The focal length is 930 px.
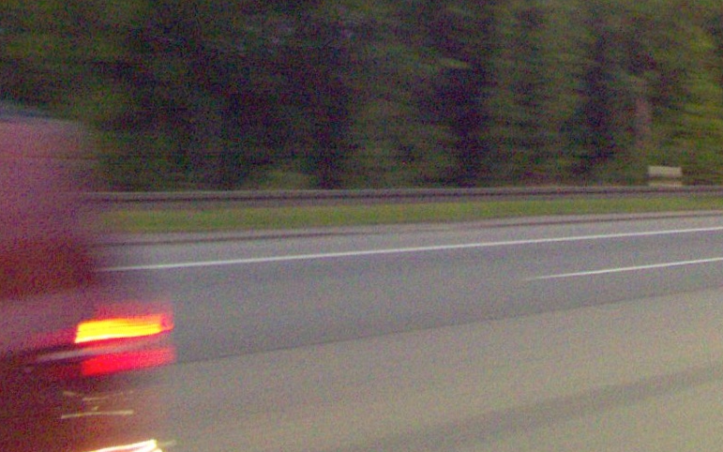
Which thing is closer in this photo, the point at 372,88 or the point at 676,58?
the point at 372,88

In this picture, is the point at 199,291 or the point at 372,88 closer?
the point at 199,291

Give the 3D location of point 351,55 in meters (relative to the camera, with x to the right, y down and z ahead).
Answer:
(-0.45, -8.20, 46.36)

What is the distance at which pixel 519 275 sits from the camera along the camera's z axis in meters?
12.0

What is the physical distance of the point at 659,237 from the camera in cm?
1771

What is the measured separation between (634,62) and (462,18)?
1794 centimetres

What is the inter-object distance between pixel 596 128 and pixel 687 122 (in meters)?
9.45

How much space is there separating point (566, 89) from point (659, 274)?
4377 centimetres

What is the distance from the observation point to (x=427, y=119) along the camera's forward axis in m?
50.4

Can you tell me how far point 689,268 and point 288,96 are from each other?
36.4 metres

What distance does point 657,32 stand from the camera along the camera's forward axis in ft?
190

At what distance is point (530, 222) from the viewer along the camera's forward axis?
2138cm

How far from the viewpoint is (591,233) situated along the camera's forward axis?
18627mm

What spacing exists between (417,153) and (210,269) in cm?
3352

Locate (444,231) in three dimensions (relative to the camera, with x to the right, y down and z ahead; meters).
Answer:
(1.73, 0.10, 19.13)

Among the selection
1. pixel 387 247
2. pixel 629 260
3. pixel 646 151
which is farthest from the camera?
pixel 646 151

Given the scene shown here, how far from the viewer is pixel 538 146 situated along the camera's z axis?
5102cm

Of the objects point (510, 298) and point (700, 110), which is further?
point (700, 110)

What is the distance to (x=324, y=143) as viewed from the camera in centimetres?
5190

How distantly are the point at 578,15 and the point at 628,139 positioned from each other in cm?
793

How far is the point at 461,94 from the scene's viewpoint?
64.0 meters

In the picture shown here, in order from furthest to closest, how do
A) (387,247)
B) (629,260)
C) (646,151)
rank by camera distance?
(646,151)
(387,247)
(629,260)

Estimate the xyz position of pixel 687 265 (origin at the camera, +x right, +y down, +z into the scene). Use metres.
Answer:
(4.63, 0.55, 12.91)
